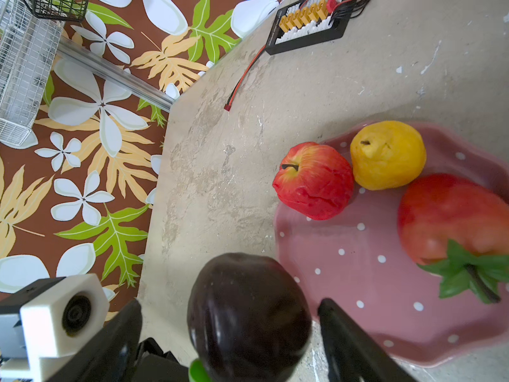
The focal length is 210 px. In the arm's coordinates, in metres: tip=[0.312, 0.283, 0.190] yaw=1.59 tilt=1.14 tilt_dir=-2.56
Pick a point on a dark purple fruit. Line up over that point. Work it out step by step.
Dark purple fruit: pixel (248, 309)
Spot straight below the gripper: (228, 312)
Gap right in the picture ~ 0.012 m
Gap up in the picture ~ 0.003 m
Picture right, in the arm's axes = (cos(yaw), sin(yaw)) = (cos(1.59), sin(1.59)) = (-0.019, 1.000)
Picture up, in the arm's axes = (-sin(yaw), cos(yaw)) = (-1.000, -0.019)
Move = gap right * picture right + gap up * picture up = 0.012 * (-0.019, 1.000) + 0.003 * (-1.000, -0.019) = (-0.003, 0.012) m
Target = tip + move = (0.312, 0.283) + (-0.003, 0.012) = (0.309, 0.295) m
Distance to move = sqrt((-0.003)**2 + 0.012**2) = 0.012 m
Lined up before the move (within 0.02 m)? 0.012 < 0.02, so yes
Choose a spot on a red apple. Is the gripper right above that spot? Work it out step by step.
Red apple: pixel (314, 178)
Spot straight below the gripper: (228, 312)
Gap right in the picture ~ 0.001 m
Gap up in the picture ~ 0.095 m
Picture right, in the arm's axes = (cos(yaw), sin(yaw)) = (cos(1.59), sin(1.59)) = (-0.019, 1.000)
Picture up, in the arm's axes = (-sin(yaw), cos(yaw)) = (-1.000, -0.019)
Move = gap right * picture right + gap up * picture up = 0.001 * (-0.019, 1.000) + 0.095 * (-1.000, -0.019) = (-0.095, -0.001) m
Target = tip + move = (0.312, 0.283) + (-0.095, -0.001) = (0.217, 0.282) m
Distance to move = sqrt((-0.095)**2 + (-0.001)**2) = 0.095 m
Lined up (within 0.02 m)? 0.095 >= 0.02, so no
